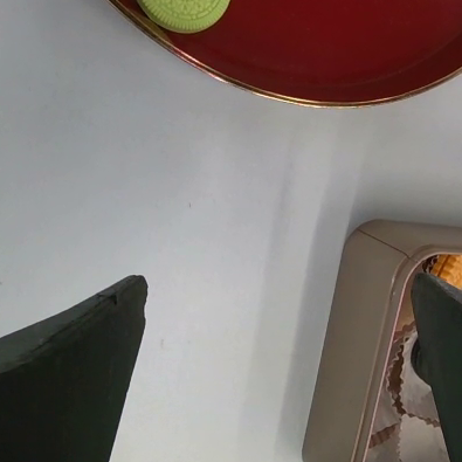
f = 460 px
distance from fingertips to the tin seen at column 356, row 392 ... 13.0 cm
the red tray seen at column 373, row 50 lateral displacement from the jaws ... right: 5.1 cm
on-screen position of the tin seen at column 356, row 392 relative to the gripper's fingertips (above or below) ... below
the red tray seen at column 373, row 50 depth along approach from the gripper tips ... 14.9 cm
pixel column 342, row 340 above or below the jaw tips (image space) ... below
